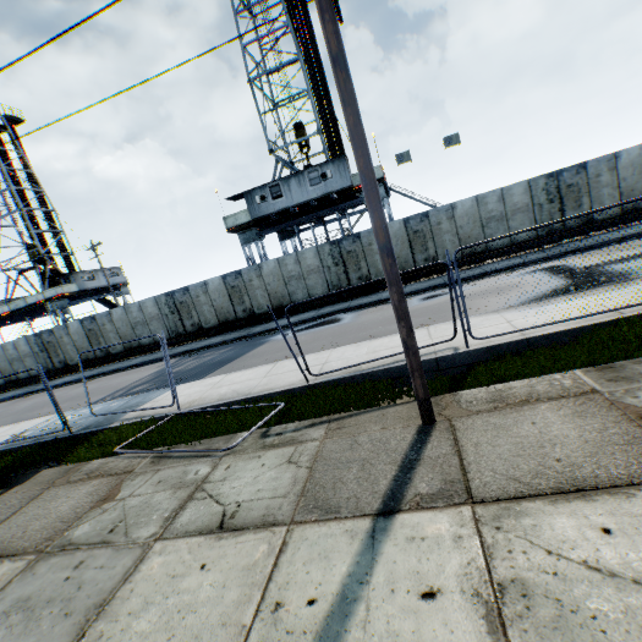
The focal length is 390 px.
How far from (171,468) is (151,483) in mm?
436

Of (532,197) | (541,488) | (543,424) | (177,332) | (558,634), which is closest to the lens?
(558,634)

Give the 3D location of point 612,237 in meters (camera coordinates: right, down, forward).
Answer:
(12.38, -3.48, 17.01)

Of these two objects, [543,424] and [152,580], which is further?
[543,424]

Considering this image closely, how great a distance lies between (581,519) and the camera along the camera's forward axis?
338 centimetres

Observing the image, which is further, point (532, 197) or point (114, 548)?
point (532, 197)

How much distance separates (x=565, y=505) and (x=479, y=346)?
5.21 meters

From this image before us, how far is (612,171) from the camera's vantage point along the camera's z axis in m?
18.9

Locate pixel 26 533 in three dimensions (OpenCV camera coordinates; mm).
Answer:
(-4781, 3459, 6092)

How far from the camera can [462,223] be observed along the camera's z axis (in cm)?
2059

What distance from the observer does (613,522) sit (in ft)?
10.7

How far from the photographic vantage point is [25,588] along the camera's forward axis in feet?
15.3

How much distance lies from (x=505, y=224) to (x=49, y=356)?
30.5 m

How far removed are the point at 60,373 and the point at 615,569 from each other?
107 feet

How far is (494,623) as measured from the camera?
2.70 metres

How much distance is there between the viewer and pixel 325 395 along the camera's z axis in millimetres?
8399

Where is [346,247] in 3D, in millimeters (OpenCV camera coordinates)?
(1408, -3986, 21997)

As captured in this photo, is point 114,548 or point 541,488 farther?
point 114,548

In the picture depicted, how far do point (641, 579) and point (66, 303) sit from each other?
146 ft

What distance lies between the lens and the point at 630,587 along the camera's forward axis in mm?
2689

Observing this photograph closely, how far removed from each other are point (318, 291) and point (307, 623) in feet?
66.1

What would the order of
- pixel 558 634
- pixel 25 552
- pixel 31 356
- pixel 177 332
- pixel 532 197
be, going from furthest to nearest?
pixel 31 356
pixel 177 332
pixel 532 197
pixel 25 552
pixel 558 634

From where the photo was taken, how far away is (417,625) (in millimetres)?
2842
